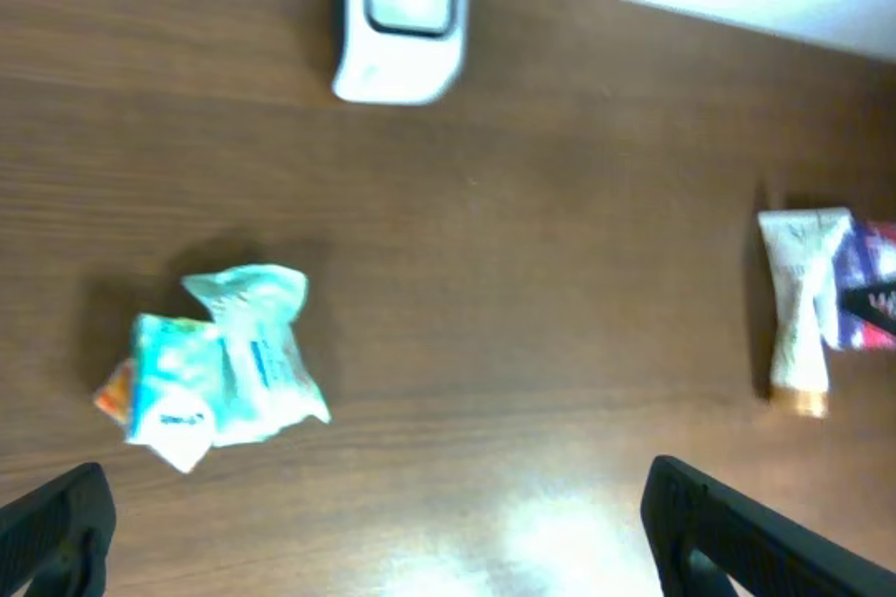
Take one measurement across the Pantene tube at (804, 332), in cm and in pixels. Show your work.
True span ≈ 21.6 cm
Edges: (804, 211), (804, 413)
Apparent span = 413 - 211 = 202 px
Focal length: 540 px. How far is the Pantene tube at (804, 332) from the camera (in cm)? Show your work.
Depth = focal length * true span / apparent span = 540 * 21.6 / 202 = 57.7 cm
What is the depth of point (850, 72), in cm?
69.5
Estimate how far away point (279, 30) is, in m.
0.412
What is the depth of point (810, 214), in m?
0.575
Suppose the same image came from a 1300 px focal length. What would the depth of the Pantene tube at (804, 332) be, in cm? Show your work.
Depth = focal length * true span / apparent span = 1300 * 21.6 / 202 = 139.0 cm
